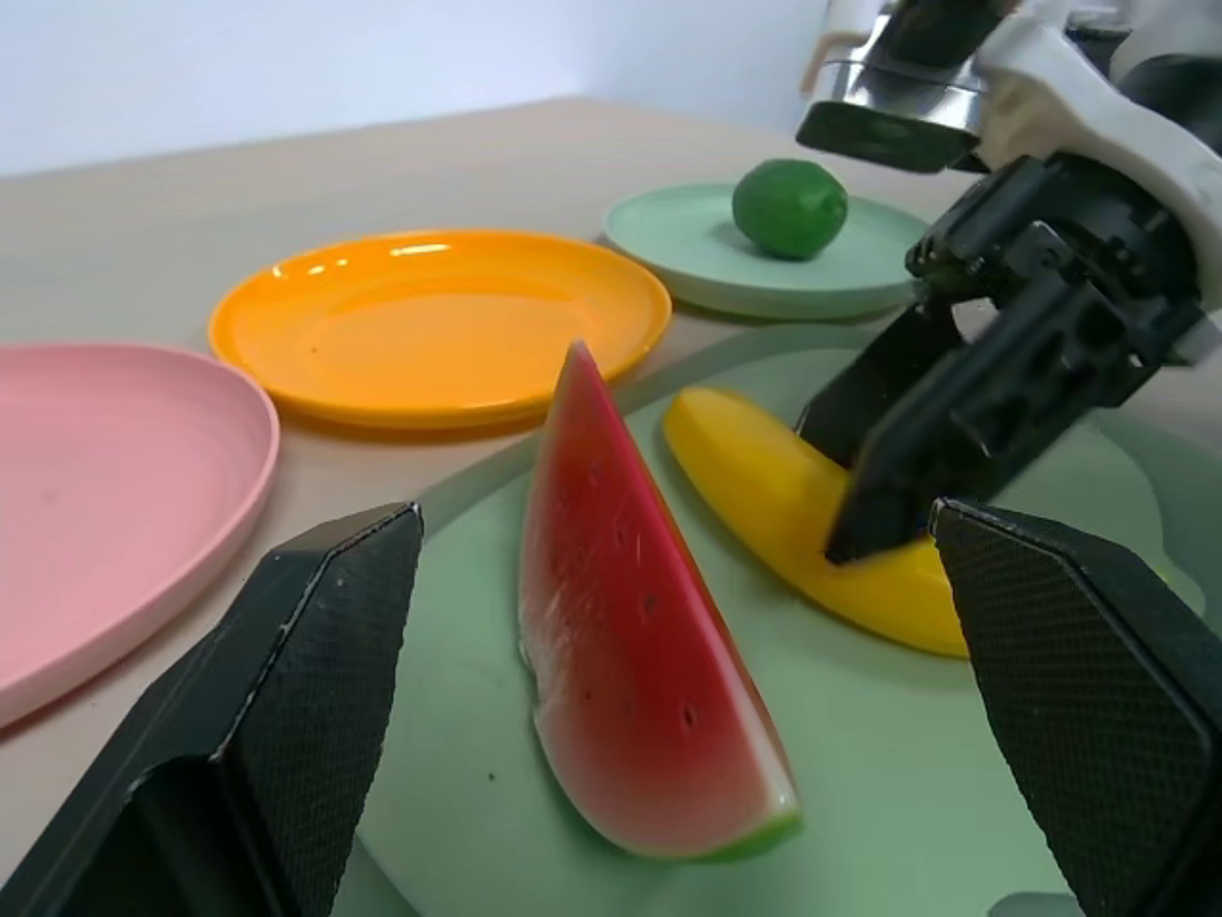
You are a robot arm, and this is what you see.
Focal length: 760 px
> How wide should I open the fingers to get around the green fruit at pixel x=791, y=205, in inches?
Looks like 2.3 in.
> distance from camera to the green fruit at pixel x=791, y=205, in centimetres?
Its depth is about 40.0 cm.
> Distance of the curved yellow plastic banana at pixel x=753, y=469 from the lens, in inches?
It's about 8.5 in away.
